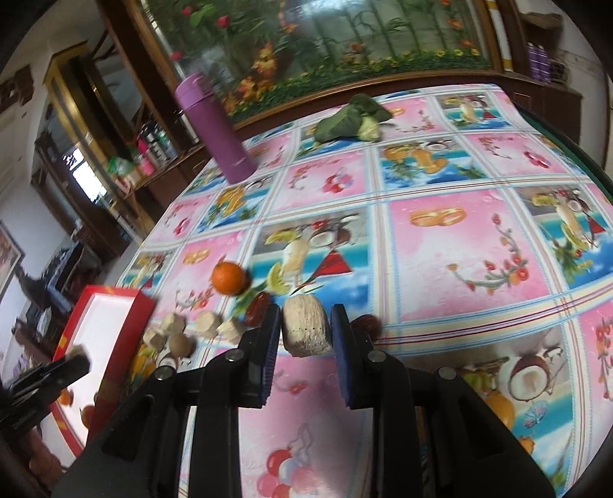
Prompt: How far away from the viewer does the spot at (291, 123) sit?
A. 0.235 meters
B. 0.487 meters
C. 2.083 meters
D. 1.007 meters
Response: B

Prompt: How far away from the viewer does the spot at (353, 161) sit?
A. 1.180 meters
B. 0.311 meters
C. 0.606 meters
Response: B

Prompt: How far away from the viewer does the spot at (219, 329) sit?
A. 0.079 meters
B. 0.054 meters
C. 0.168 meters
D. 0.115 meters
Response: C

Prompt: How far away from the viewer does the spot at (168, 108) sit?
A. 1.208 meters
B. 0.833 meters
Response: A

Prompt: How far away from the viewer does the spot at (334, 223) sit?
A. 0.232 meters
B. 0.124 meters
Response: A

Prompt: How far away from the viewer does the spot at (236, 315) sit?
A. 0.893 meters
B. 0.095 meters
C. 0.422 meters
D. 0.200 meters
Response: D

